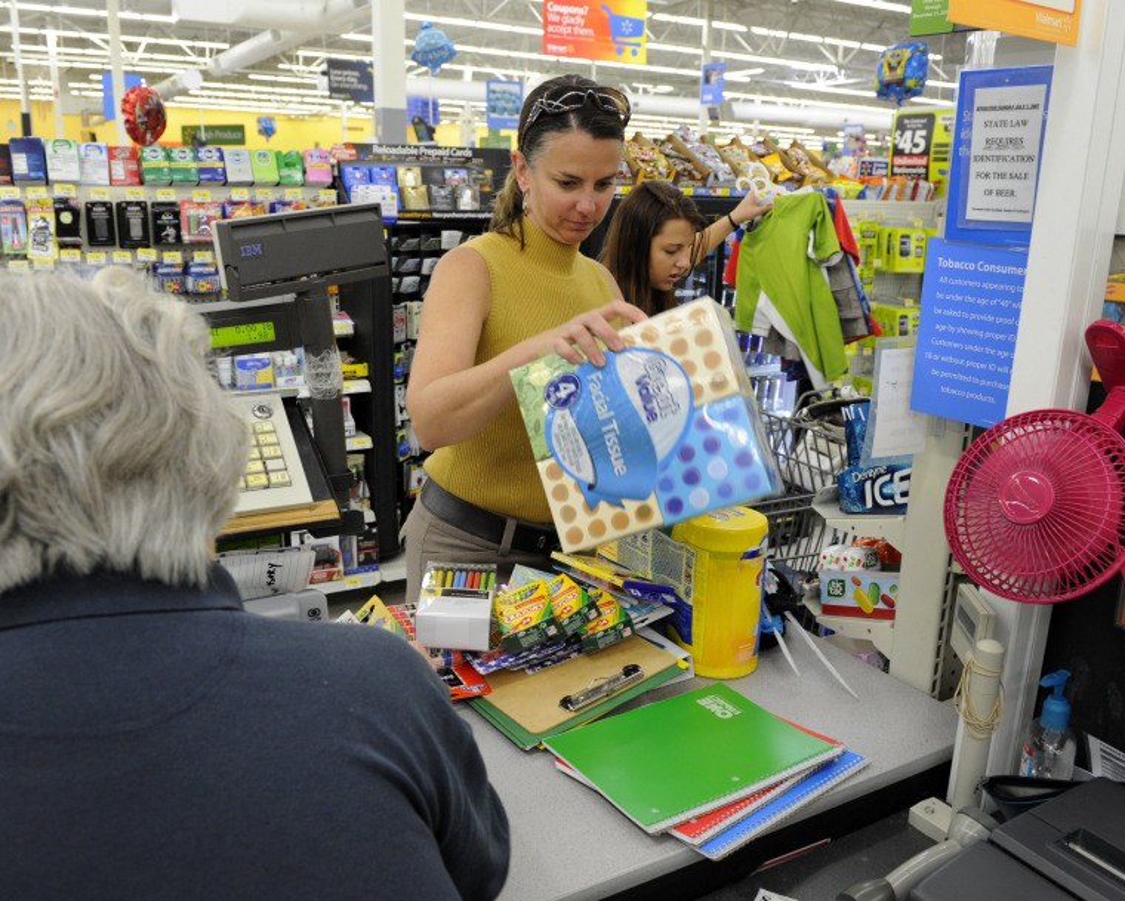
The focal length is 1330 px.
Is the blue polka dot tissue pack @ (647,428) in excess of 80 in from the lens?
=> no
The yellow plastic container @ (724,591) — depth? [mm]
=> 1627 mm or so.
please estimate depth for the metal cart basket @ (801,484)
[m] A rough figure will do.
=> 2.33 m or so.
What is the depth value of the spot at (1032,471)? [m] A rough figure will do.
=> The spot at (1032,471) sits about 1.33 m away.
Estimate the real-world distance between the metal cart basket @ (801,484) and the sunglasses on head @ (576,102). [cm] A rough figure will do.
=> Around 96 cm.
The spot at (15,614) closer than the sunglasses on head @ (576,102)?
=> yes
